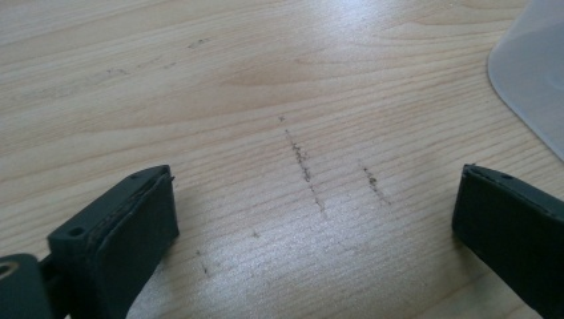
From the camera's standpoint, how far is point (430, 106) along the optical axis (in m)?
0.117

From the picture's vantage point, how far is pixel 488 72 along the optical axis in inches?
4.90

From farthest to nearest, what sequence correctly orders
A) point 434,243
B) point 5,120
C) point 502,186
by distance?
point 5,120
point 434,243
point 502,186

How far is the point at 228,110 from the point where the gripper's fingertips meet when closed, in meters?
0.042

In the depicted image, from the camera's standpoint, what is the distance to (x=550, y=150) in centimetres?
10.7

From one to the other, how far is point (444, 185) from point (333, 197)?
40 mm

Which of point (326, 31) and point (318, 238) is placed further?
point (326, 31)

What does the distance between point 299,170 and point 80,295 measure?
0.232 ft

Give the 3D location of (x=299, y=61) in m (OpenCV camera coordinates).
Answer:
(0.008, -0.043, 0.128)

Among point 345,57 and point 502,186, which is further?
point 345,57

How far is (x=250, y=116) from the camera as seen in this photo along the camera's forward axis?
116 mm

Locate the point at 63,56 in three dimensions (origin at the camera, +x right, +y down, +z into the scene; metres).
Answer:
(-0.101, -0.047, 0.132)

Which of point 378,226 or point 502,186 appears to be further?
point 378,226

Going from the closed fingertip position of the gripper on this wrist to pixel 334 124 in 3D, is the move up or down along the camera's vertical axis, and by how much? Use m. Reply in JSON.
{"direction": "up", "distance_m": 0.021}

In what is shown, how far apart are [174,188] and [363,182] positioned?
0.067 m

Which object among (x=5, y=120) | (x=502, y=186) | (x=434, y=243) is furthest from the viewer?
(x=5, y=120)

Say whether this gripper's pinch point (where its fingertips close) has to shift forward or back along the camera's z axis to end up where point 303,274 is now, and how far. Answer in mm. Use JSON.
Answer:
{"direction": "back", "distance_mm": 24}

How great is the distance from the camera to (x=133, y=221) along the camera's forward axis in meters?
0.065

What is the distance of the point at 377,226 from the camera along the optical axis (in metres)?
0.096

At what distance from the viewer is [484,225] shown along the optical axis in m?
0.075

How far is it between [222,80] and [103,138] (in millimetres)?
53

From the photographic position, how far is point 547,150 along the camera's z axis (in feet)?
0.351

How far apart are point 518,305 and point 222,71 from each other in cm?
13.3

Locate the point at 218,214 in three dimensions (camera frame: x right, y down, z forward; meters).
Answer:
(-0.022, 0.019, 0.098)

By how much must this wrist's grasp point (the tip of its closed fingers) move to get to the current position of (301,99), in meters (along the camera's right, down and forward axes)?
(-0.002, -0.032, 0.006)

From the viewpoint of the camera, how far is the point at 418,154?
0.107 meters

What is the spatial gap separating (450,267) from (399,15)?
0.117 meters
